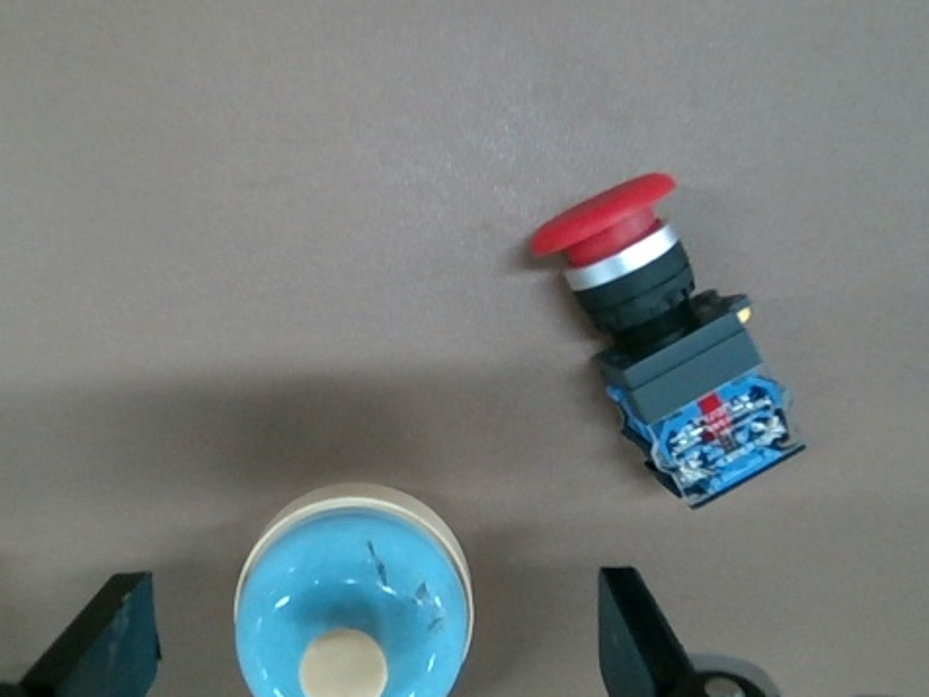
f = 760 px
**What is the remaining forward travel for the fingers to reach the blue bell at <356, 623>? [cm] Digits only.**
0.9

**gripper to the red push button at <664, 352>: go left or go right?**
right

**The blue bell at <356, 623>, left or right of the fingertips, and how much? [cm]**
0.5 left

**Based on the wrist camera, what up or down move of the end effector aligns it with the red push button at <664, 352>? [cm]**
4.7 up

